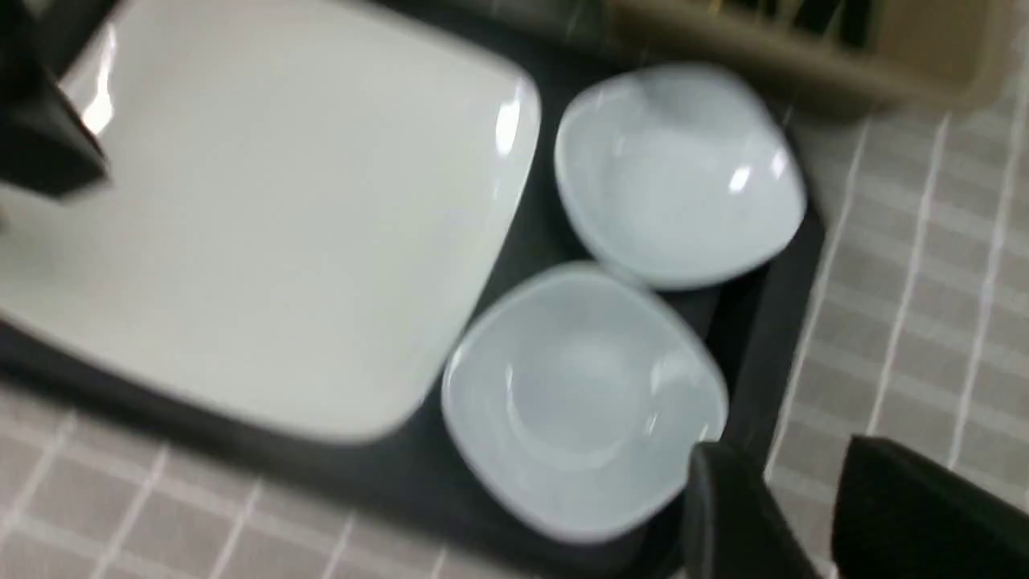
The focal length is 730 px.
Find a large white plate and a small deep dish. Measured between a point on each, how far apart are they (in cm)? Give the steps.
Large white plate: pixel (259, 278), depth ≈ 36.5 cm
Small deep dish: pixel (584, 383), depth ≈ 37.3 cm
Gap in the image plane ≈ 17.1 cm
Depth gap = 37.3 − 36.5 = 0.8 cm
Distance = √(gap in the image plane² + depth gap²) = √(17.1² + 0.8²) = 17.1 cm
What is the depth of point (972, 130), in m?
0.45
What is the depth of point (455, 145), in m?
0.39
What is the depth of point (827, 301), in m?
0.41
